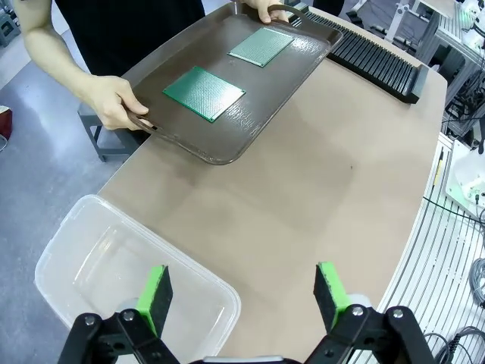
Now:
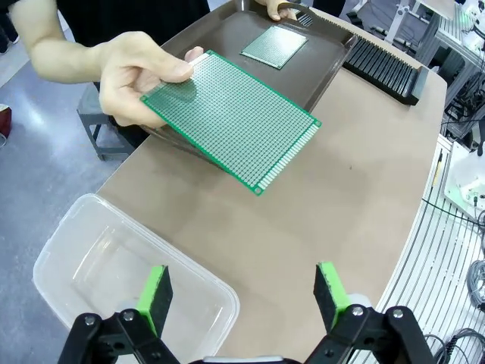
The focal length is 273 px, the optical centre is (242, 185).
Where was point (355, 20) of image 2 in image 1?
[354, 20]
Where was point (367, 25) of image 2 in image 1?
[367, 24]
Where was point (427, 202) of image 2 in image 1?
[429, 200]
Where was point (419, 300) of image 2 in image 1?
[421, 299]
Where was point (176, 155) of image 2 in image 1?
[176, 156]
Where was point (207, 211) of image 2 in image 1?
[207, 211]
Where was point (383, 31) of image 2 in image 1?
[382, 30]
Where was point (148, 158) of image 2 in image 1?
[148, 159]
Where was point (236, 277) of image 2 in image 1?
[237, 276]
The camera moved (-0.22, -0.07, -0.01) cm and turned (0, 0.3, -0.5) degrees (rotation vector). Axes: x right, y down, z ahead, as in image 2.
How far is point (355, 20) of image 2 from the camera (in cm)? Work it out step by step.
Same point in image 1: (354, 20)
Lens distortion: too large to triangulate
Depth: about 229.8 cm
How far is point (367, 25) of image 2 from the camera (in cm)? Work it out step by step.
Same point in image 1: (367, 24)
Lens distortion: too large to triangulate
Depth: about 229.0 cm
